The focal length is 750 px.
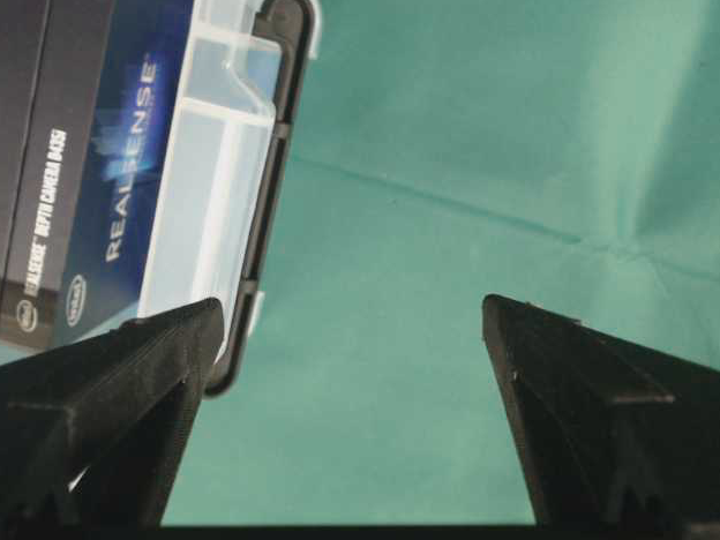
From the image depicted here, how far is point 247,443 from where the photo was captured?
16.00 inches

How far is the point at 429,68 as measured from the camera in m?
0.357

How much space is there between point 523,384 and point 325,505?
0.297 meters

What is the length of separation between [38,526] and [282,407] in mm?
313

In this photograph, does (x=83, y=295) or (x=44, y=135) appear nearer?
(x=44, y=135)

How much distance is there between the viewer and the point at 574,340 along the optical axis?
120mm

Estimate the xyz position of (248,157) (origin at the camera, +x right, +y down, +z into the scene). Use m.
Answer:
(-0.032, -0.032, 0.216)

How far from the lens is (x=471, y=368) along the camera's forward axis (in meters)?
0.385

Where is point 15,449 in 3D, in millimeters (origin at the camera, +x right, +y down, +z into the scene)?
(-38, 20, 82)

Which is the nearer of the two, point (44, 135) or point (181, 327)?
point (181, 327)

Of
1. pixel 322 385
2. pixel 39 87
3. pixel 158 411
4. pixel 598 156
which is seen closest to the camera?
pixel 158 411

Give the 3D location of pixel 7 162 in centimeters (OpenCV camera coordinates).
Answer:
(-12.3, -3.8, 26.0)

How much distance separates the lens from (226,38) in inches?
8.07

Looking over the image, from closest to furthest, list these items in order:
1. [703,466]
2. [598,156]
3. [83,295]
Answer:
1. [703,466]
2. [83,295]
3. [598,156]

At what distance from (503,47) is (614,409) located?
0.283 meters

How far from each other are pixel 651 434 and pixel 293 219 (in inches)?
11.84

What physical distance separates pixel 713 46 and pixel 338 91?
17.2cm

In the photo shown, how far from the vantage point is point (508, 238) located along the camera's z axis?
1.212 feet

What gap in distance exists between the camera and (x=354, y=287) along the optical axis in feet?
1.254

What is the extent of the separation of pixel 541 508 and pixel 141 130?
23.4 cm

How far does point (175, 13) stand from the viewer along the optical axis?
0.302 metres

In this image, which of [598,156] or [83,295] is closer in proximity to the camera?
[83,295]

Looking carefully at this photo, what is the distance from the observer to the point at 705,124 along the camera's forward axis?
1.144 feet
